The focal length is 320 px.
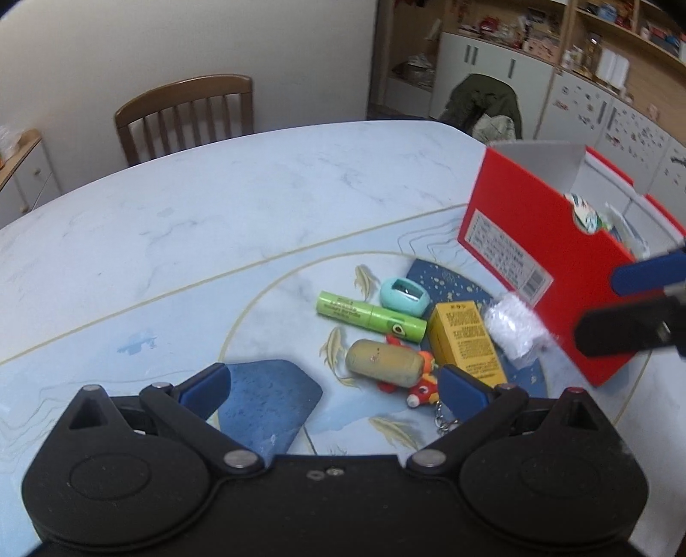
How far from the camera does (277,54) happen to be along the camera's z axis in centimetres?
89.0

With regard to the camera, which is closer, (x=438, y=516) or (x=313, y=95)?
(x=438, y=516)

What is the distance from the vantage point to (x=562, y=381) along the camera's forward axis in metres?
0.207

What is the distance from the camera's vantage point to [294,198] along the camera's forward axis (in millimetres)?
344

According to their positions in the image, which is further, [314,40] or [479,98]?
[479,98]

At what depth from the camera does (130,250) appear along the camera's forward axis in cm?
27.9

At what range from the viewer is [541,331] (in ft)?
0.706

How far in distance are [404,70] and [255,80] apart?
6.835 feet

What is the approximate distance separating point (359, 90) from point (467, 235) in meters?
1.170

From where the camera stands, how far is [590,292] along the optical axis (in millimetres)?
189

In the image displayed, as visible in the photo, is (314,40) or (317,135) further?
(314,40)

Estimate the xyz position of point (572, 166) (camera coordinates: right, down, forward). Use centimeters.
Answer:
(34.1, -18.3, 34.4)

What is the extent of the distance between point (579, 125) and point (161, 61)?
207.2 cm

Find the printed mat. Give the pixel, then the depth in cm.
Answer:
[180, 326], 22.6 cm

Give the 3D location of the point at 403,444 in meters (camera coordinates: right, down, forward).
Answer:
(0.041, 0.094, 0.178)

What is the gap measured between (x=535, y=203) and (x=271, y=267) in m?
0.228

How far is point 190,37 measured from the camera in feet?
2.272

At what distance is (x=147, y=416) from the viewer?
2.96 inches
